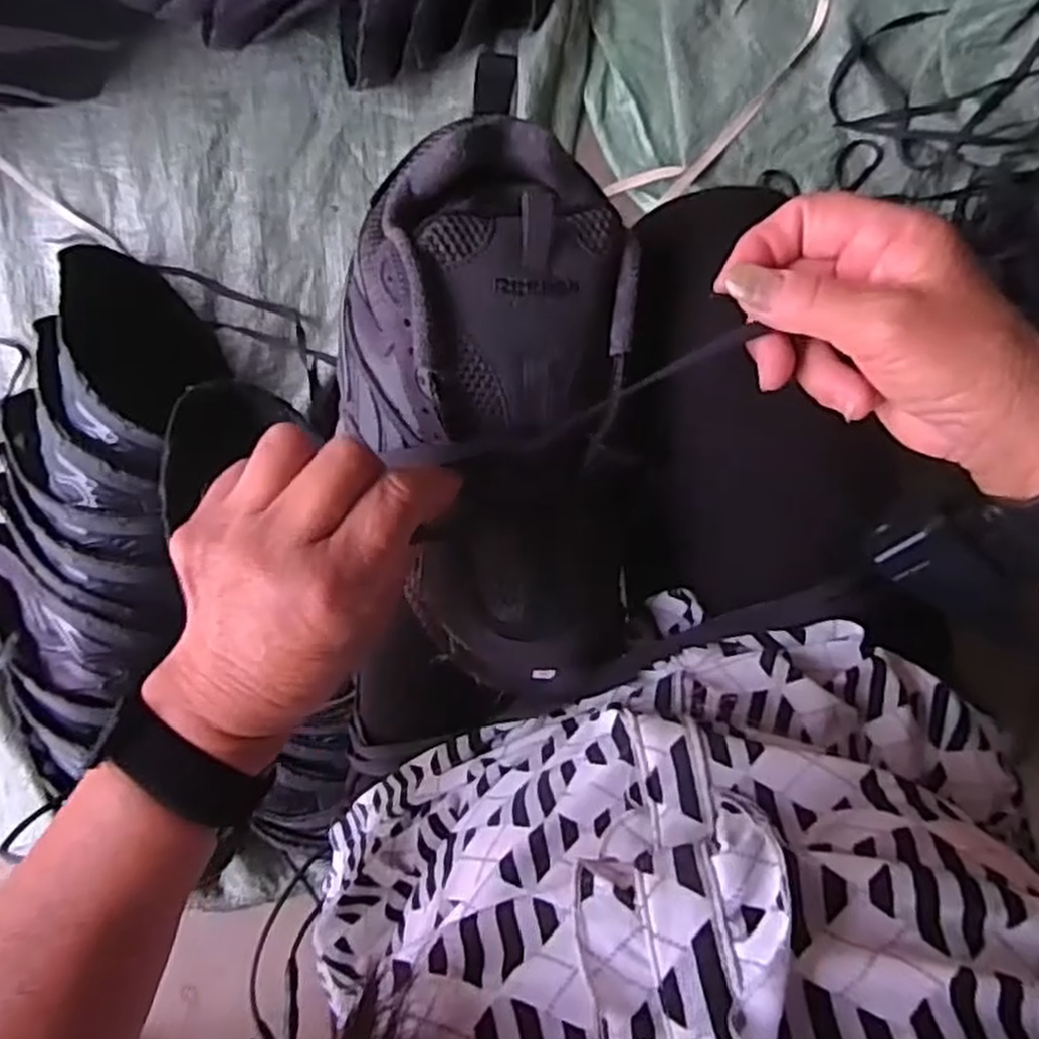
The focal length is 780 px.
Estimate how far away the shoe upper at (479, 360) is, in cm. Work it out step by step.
Edges: (500, 56), (479, 684)
Actual size ≈ 27.0 cm
Size in pixels = √((500 - 479)² + (684 - 56)²) = 628 px
Depth = focal length · actual size / size in pixels = 780 · 27.0 / 628 = 33.5 cm
